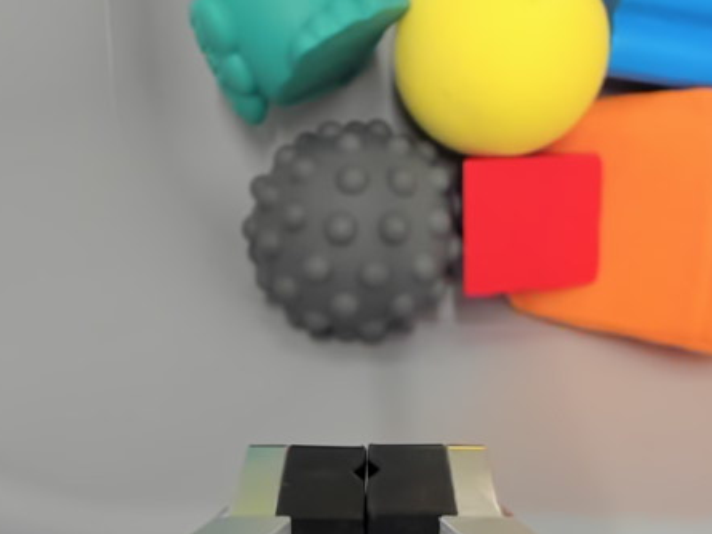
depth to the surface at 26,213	0.219 m
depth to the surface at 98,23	0.238 m
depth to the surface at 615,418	0.225 m
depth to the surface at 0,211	0.214 m
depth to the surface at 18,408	0.198 m
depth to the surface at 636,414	0.227 m
